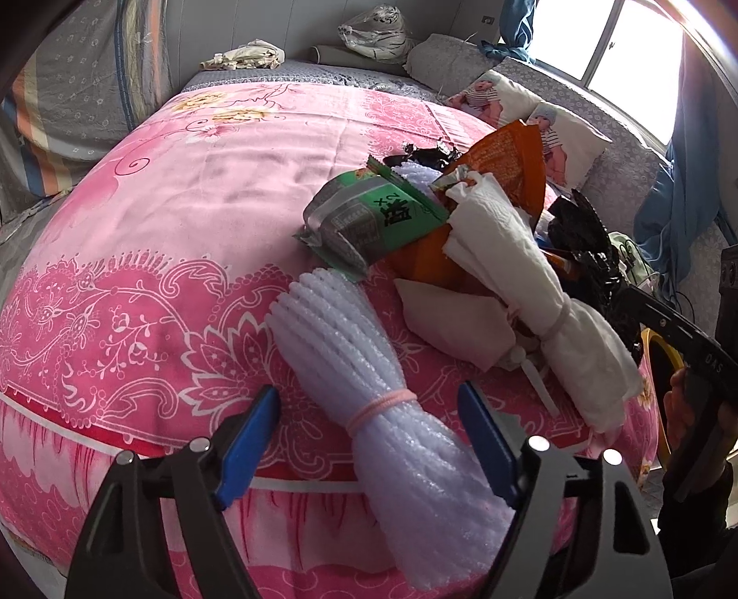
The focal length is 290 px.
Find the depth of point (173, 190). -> Approximately 199 millimetres
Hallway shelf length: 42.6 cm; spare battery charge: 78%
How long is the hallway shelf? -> 42.6 cm
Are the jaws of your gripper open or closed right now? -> My gripper is open, with its two blue-padded jaws apart.
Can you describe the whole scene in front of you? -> I'm looking at a bed with a pink patterned cover, with a bundle of white foam netting and a pile of wrappers and other litter on it. Behind it are cushions, a window and blue curtains. At the right edge, someone's hand is holding a black device.
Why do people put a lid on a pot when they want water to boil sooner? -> The lid traps heat and steam, so the water warms up faster.
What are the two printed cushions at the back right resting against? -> The grey padded headboard
